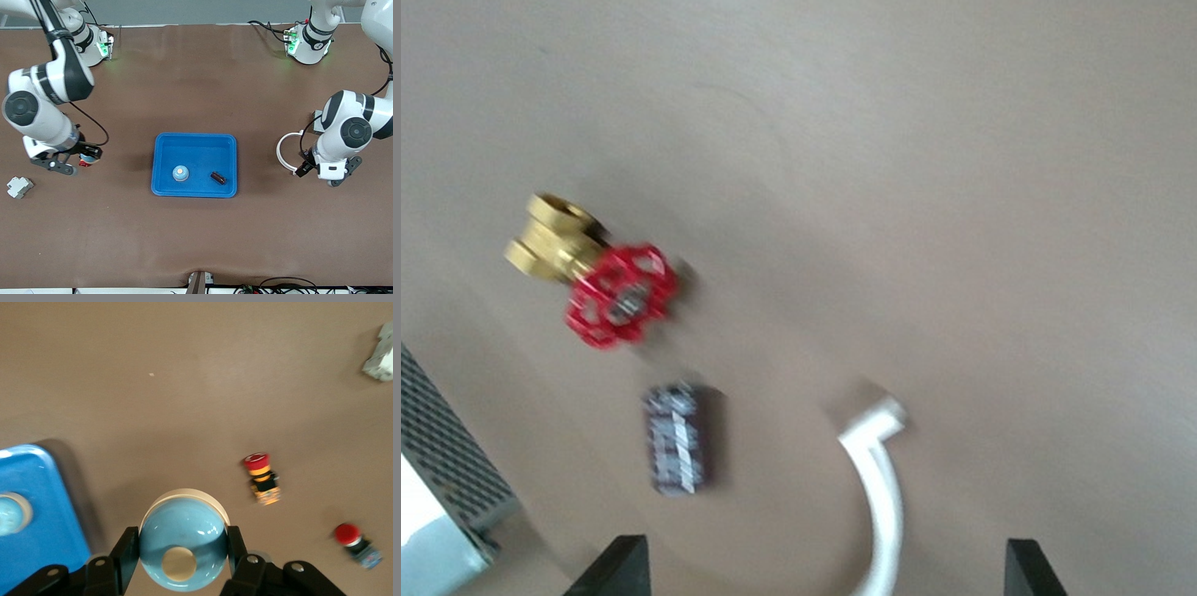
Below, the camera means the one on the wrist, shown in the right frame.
The dark capacitor at (681,437): offset from the fingertips, in the hand frame (cm)? Use signs: + is left and down and forward.
=> +7.3, -1.0, +10.9
Could you tell me the side and height adjustment to line the gripper up with the red-handled brass valve at (612,289) (cm)? Use signs: + is left and down.
=> +9.4, -7.6
From this vantage point, how far off is the red-handled brass valve at (612,289) (cm)?
=> 25.0
How far ahead, along the approach direction, is the grey metal box at (415,477) from the gripper fingers (cm)?
=> 11.4
Is the grey metal box at (415,477) right of the gripper or left of it?
=> left
